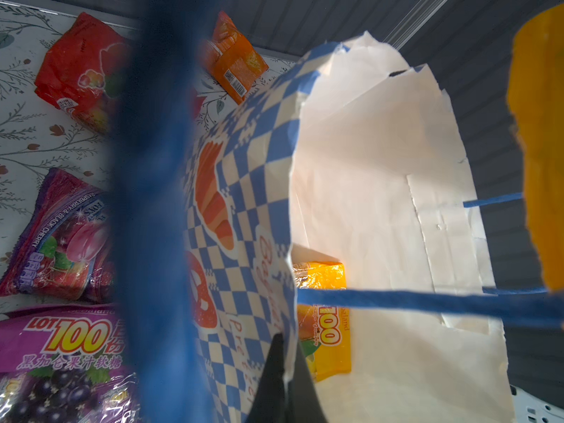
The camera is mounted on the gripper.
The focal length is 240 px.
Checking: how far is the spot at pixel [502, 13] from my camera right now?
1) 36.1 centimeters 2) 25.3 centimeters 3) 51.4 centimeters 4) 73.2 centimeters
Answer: 3) 51.4 centimeters
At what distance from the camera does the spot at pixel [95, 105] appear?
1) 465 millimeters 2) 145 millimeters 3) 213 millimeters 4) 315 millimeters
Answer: 4) 315 millimeters
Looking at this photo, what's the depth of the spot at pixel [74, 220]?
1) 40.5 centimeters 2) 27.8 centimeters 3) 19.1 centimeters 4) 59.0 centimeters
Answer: 2) 27.8 centimeters
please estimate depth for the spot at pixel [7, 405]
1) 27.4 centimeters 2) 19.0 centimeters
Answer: 2) 19.0 centimeters
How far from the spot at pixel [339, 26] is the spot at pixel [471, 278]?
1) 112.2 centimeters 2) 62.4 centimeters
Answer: 2) 62.4 centimeters
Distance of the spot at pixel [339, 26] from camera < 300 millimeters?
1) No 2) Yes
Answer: 1) No
